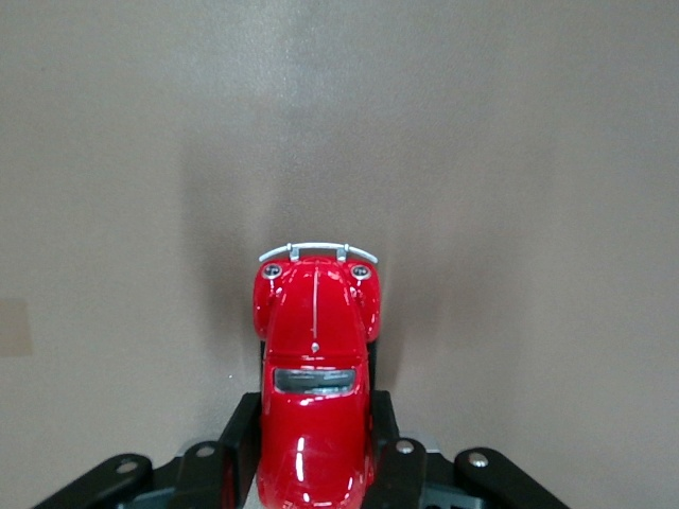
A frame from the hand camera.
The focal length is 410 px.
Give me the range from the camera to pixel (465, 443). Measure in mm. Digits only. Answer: 168
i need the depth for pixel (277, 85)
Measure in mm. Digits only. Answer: 149
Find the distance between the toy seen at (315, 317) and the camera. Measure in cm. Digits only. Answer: 12.9
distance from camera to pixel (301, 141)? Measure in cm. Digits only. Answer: 15.1
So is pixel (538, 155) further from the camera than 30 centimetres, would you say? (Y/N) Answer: N
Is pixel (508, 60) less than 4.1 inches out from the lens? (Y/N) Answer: N
